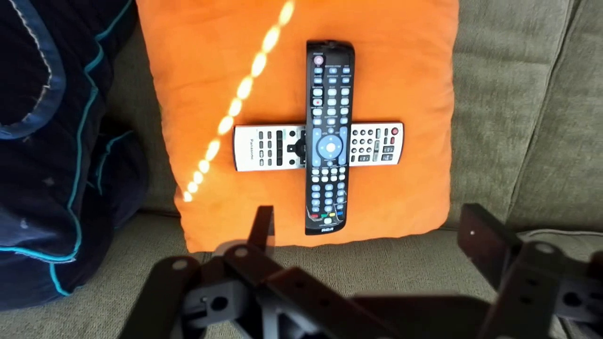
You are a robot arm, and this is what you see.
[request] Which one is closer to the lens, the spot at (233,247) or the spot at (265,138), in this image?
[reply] the spot at (233,247)
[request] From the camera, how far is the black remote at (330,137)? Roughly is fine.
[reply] 0.34 metres
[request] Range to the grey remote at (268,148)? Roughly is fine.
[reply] 0.37 metres
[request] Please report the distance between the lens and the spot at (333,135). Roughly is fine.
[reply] 0.34 metres
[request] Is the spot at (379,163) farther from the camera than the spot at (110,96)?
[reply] no
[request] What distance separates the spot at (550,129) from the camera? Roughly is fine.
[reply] 0.62 metres
